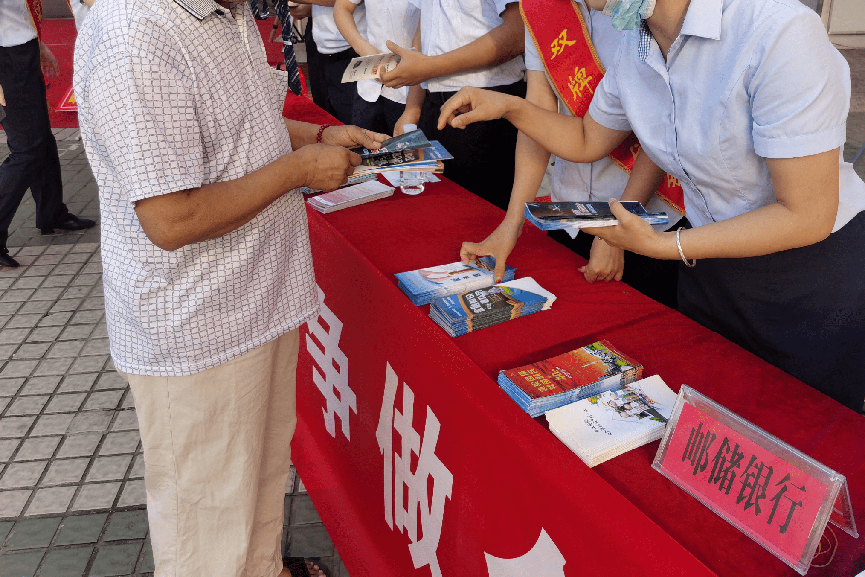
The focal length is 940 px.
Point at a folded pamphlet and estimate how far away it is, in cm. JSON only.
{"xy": [569, 377], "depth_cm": 134.2}
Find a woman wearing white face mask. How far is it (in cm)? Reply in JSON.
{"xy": [719, 118], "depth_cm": 141.4}
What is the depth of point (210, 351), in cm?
143.5
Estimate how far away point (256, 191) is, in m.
1.37
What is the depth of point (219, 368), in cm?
146.3
